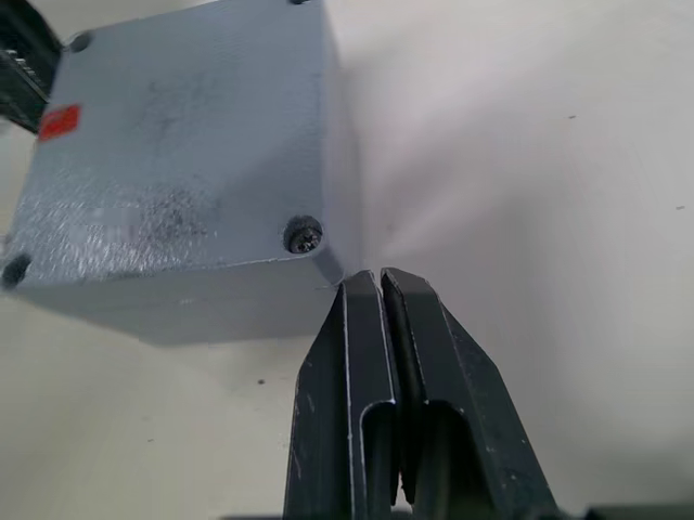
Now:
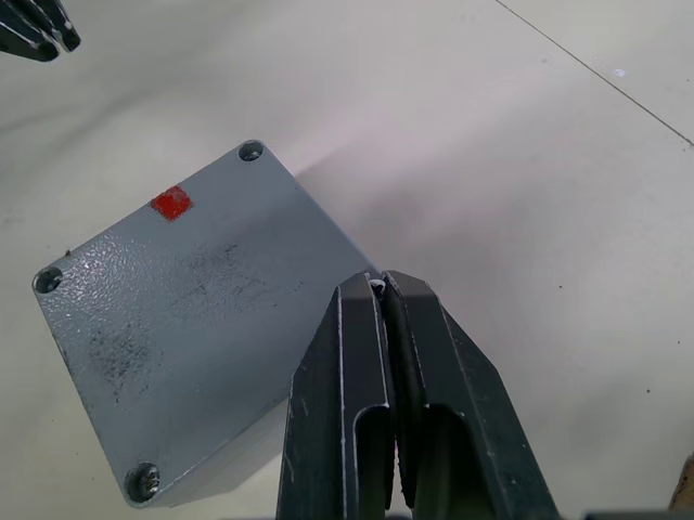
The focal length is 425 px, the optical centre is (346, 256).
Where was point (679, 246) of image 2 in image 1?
out of view
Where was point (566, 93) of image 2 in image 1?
out of view
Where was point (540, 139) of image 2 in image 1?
out of view
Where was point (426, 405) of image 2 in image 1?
on the gripper
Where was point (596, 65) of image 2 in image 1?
out of view
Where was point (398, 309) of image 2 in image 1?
on the gripper
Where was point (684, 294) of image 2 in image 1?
out of view
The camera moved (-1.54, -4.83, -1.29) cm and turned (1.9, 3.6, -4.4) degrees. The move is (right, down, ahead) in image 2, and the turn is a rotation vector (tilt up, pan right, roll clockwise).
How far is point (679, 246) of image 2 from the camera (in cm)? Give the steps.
Match in image 1: out of view, so can't triangulate
Estimated depth ≈ 16.4 cm
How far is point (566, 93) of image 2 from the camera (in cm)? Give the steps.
Match in image 1: out of view, so can't triangulate
Estimated depth ≈ 20.5 cm
